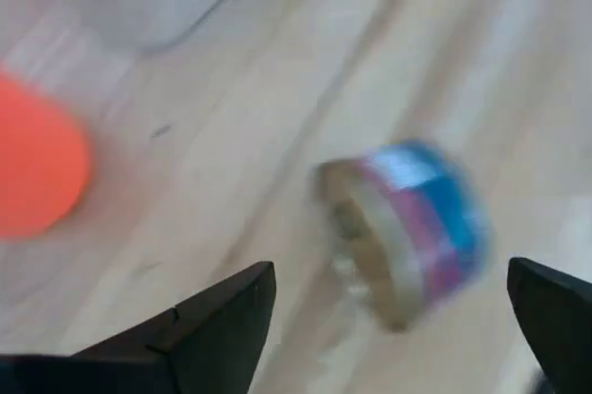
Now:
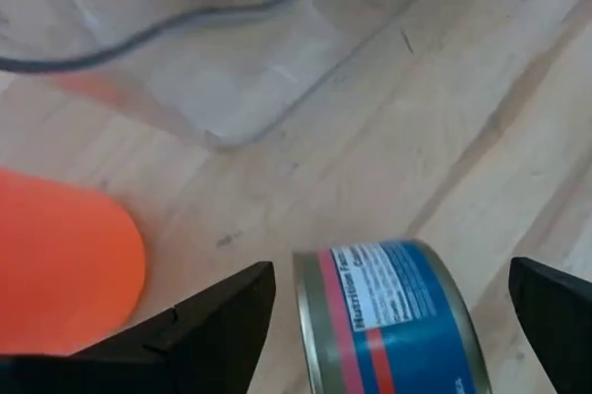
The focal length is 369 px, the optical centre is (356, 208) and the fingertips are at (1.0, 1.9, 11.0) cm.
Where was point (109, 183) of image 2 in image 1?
[37, 85]
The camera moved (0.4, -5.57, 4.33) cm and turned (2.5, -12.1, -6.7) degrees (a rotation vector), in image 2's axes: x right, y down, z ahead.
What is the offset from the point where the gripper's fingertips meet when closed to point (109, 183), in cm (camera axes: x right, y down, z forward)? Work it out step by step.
Same point in image 1: (37, 85)
Lens distortion: small
Without the rotation = (37, 85) rotated by (-2.5, 12.1, 6.7) degrees = (169, 91)
Shift in y = 91 − 183 = -92 px
Pixels from centre = 91 − 208 = -117 px
Depth = (focal length × move down − pixels from centre × move ahead) / shift = (369 × (-5.57) − (-117) × 4.33) / (-92) = (-2055.33 − (-506.61)) / (-92) = -1548.72 / (-92) = 16.8 cm
Right of the camera ≈ -11.4 cm
Down from the camera ≈ -1.1 cm
Offset = (right, down, depth) − fingertips = (-11.4, -1.1, 16.8) − (1.0, 1.9, 11.0) = (-12.4, -3.0, 5.8) cm
Is that point where the fingertips would close? no
